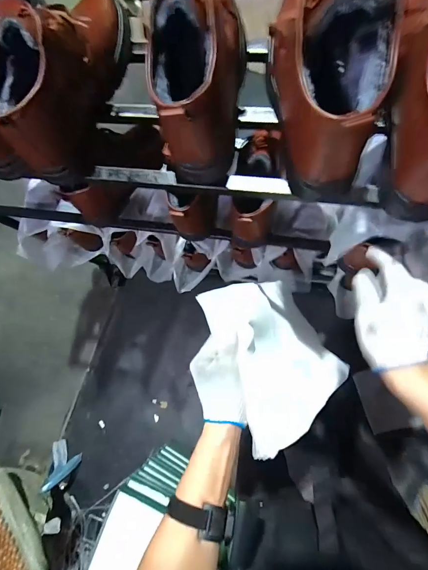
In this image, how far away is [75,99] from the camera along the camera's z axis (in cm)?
41.2

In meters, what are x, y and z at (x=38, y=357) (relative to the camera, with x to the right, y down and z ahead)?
(-0.958, 0.396, 1.606)

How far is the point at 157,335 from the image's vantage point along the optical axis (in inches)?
60.12

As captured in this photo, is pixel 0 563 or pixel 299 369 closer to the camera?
pixel 299 369

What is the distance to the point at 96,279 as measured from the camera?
150.5 cm

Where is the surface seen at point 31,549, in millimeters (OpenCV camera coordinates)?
(-648, 936, 1018)

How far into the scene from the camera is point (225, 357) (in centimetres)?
42.9

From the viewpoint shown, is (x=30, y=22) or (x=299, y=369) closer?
(x=30, y=22)

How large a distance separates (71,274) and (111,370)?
1.818ft

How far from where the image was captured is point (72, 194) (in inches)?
23.37

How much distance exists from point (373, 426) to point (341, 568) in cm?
102.7

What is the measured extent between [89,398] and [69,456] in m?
0.287

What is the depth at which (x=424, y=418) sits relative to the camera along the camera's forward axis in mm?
360

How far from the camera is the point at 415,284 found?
39.0cm

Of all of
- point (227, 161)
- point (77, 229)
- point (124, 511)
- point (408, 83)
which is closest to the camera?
point (408, 83)

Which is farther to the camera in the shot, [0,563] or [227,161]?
[0,563]

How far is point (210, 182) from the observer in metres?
0.430

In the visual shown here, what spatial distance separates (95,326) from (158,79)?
4.493 ft

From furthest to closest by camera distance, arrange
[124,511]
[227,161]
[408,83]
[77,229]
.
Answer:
1. [124,511]
2. [77,229]
3. [227,161]
4. [408,83]

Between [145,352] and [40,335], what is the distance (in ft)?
1.973

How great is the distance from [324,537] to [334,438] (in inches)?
37.93

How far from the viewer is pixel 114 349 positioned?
1.532 m

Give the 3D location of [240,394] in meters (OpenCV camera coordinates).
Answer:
(0.035, 0.151, 0.413)
